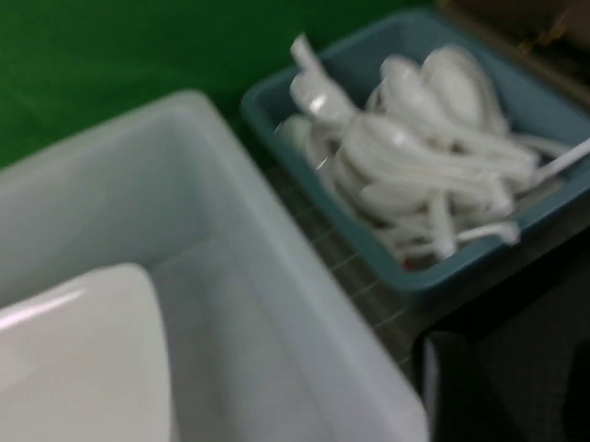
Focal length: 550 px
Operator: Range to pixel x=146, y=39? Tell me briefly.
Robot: Depth: 524 millimetres.
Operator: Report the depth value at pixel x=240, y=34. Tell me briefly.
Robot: Close to 566 millimetres.
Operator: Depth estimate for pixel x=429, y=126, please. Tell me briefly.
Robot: Maybe 541 millimetres.
